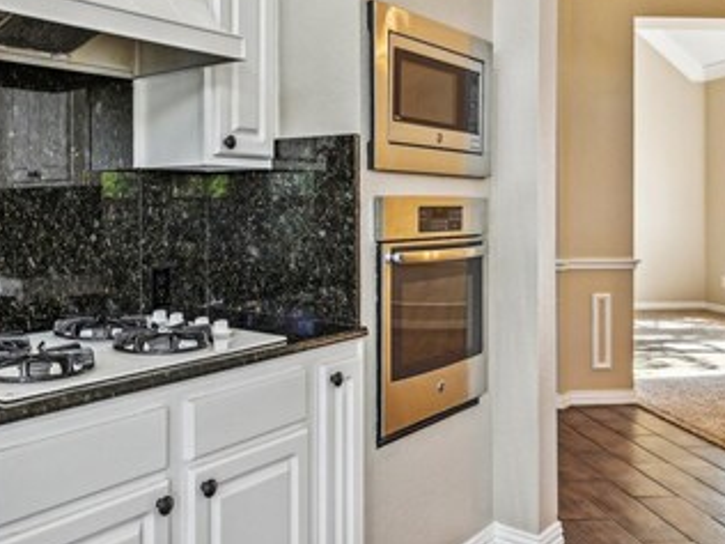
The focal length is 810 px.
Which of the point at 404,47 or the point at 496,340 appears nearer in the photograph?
the point at 404,47

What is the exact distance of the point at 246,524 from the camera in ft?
6.48

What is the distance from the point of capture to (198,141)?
2.26m

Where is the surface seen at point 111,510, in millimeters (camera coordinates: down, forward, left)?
(474, 1610, 502)

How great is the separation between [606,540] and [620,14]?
3.53 meters

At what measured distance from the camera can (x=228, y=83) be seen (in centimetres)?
225

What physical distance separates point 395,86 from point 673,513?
7.53ft

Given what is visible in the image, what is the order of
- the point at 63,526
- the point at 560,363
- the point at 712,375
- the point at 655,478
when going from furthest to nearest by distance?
the point at 712,375, the point at 560,363, the point at 655,478, the point at 63,526

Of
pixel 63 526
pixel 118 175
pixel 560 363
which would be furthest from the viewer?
pixel 560 363

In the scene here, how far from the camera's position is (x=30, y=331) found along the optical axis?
2150mm

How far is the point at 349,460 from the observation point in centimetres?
230

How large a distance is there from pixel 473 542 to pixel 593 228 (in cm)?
297

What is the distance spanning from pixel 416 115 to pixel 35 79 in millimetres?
1139

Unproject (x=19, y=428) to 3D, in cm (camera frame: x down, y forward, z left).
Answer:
(28, 141, 61)

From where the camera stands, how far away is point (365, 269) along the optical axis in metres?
2.36

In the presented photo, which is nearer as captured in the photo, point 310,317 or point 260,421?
point 260,421

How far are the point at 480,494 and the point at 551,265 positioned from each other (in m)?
0.87

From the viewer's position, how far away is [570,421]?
199 inches

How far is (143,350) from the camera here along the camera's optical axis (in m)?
1.86

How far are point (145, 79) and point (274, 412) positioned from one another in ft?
3.53

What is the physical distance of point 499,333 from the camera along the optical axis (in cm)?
306

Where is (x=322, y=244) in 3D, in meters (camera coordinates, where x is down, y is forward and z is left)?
(-0.08, 2.37, 0.12)

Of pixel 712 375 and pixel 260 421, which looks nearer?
pixel 260 421
